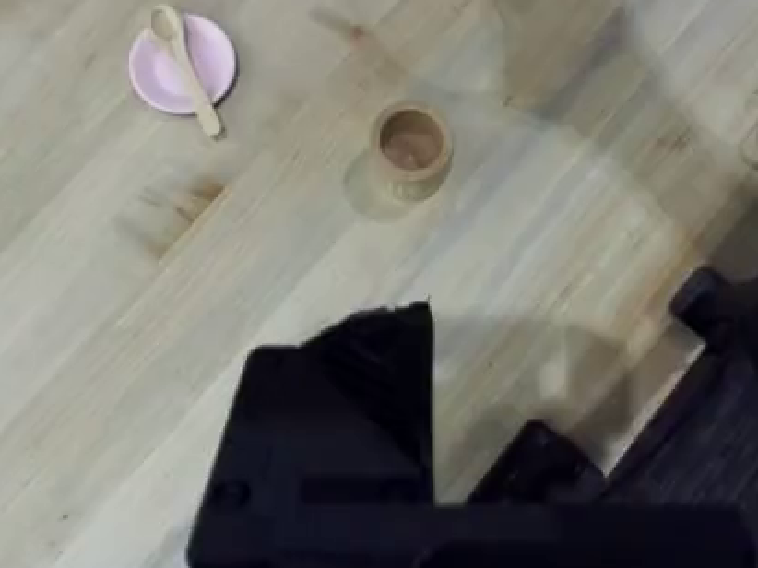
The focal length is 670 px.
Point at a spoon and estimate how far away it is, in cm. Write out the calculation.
Location: (166, 17)
Edges: (157, 6), (220, 133)
Span in pixels = sqrt((220 - 157)^2 + (133 - 6)^2) = 142 px
True span: about 11.2 cm
Distance = focal length * true span / span in pixels = 670 * 11.2 / 142 = 52.8 cm
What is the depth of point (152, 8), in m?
0.52
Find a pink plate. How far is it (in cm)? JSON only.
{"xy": [153, 71], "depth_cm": 51.2}
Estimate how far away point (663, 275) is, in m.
0.52
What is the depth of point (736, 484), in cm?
128.7
